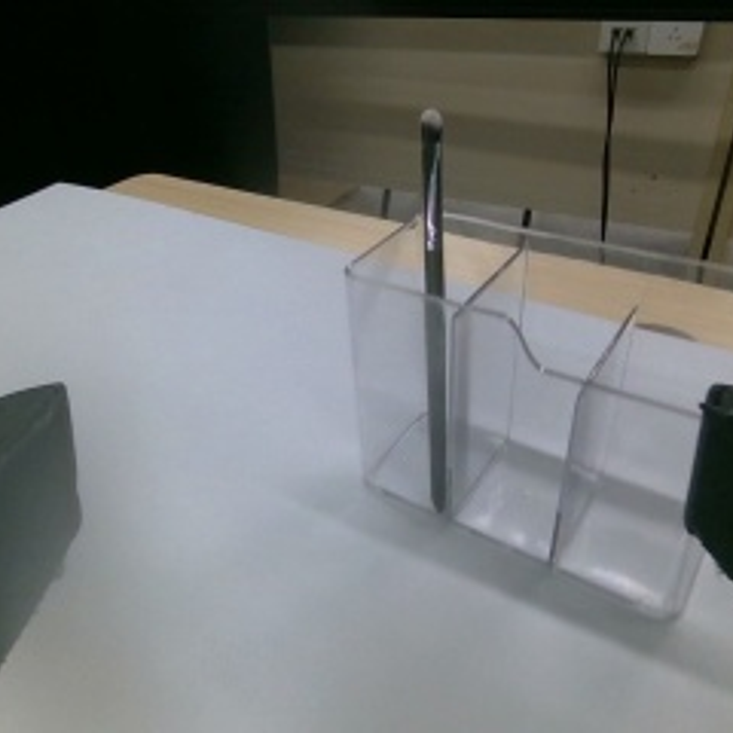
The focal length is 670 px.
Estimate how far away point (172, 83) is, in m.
1.148
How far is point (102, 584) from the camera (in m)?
0.250
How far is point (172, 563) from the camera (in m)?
0.256
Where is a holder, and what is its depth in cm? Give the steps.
Position in the image: (600, 328)
Edge pixels: (480, 533), (586, 243)
Apparent size = √((586 − 480)² + (533 − 243)²) = 309 px
True size ≈ 11.1 cm
Depth = focal length × true size / apparent size = 670 × 11.1 / 309 = 24.1 cm
